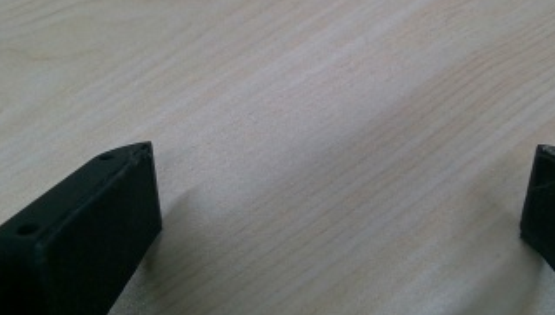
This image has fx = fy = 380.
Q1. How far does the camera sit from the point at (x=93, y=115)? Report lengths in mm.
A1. 117 mm

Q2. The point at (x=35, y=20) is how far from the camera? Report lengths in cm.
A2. 13.5 cm

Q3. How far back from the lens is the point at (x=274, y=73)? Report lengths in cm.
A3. 11.8 cm

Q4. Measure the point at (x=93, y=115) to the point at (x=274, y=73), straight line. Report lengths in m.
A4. 0.056 m

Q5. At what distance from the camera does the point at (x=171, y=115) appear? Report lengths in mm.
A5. 115 mm

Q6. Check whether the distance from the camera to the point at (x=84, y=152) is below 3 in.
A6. No

